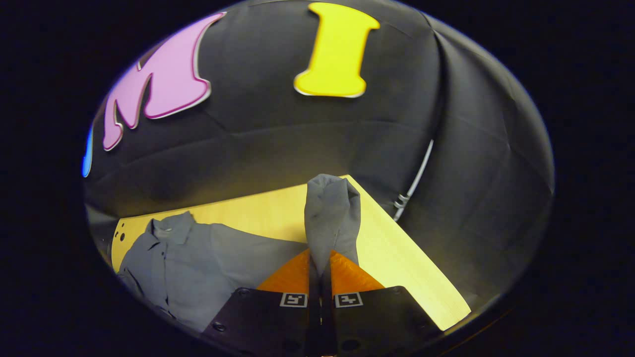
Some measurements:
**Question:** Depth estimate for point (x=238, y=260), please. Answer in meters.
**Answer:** 0.256 meters

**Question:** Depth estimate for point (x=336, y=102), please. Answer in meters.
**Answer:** 0.315 meters

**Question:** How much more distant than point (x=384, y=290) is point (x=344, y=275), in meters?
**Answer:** 0.030 meters

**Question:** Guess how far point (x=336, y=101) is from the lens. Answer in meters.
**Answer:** 0.312 meters

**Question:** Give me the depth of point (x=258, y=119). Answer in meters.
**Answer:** 0.287 meters

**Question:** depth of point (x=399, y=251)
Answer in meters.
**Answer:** 0.276 meters

